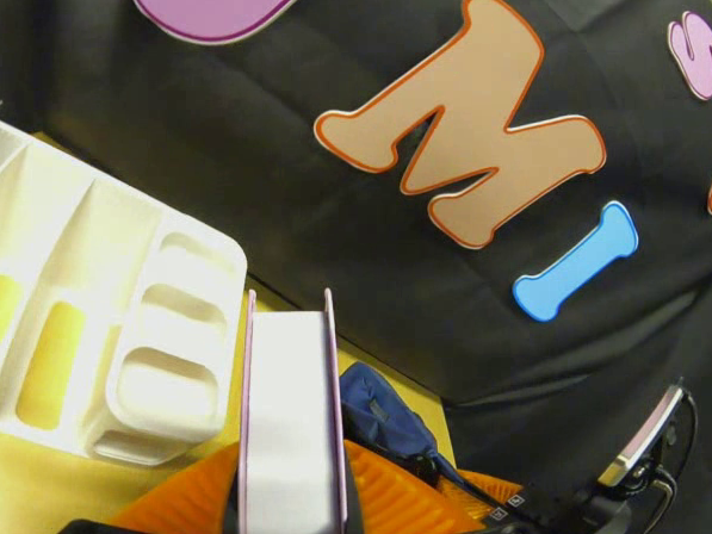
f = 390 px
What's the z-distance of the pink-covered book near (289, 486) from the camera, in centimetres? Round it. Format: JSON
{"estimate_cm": 10}

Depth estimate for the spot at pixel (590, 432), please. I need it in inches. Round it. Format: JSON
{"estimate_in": 28}

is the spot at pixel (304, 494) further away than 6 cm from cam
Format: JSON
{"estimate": true}

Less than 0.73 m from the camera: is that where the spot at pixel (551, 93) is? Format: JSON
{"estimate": true}

